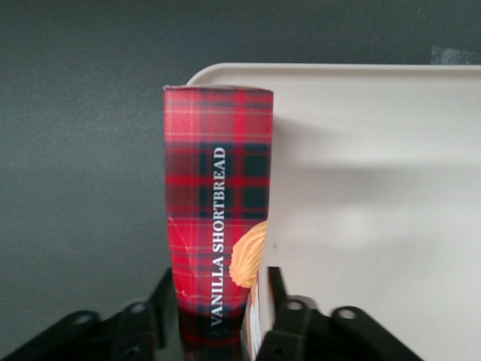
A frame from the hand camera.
Input: Please report the distance between the lens and the box at (216,204).
A. 20.5 centimeters B. 11.1 centimeters C. 37.7 centimeters
Output: B
Input: To center the gripper's aim on the box at (216,204), which vertical direction in the camera picture?
A. up B. down
Output: A
